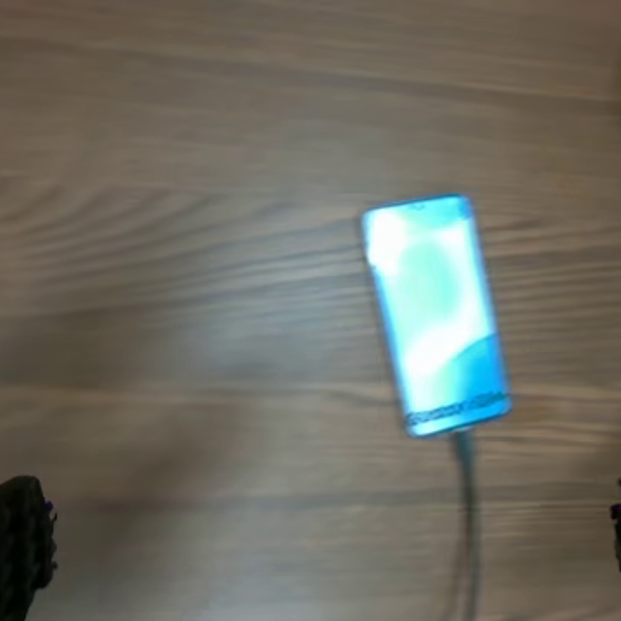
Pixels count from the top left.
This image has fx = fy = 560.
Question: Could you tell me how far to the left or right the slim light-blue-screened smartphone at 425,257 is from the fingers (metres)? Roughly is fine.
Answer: right 0.07 meters

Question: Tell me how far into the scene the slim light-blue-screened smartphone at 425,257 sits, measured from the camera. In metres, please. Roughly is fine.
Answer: ~0.38 meters

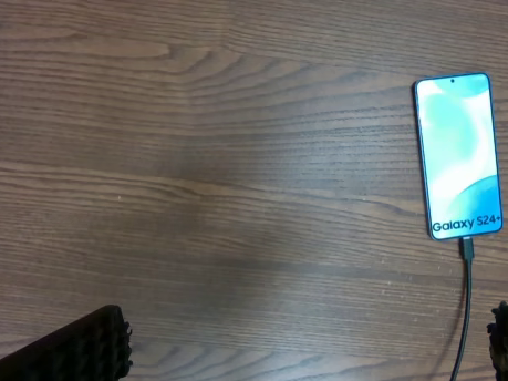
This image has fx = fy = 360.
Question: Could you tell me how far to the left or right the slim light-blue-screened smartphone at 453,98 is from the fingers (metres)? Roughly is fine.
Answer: right 0.15 meters

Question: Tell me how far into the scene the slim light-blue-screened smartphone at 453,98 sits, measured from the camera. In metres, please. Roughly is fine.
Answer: ~0.34 meters

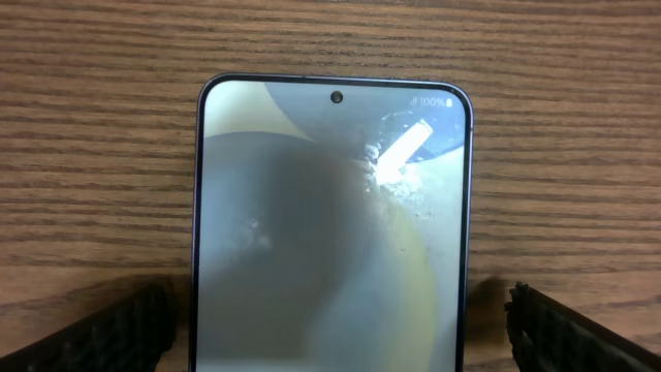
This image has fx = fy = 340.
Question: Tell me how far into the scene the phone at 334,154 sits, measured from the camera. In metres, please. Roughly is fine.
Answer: ~0.09 meters

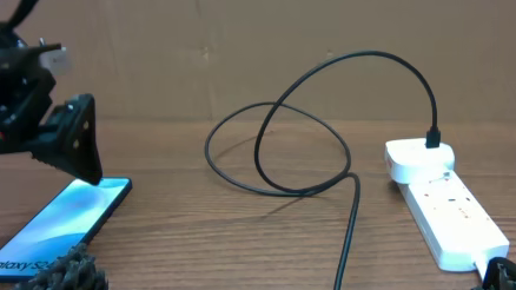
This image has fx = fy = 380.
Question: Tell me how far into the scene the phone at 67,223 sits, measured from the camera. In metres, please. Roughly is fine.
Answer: ~0.39 meters

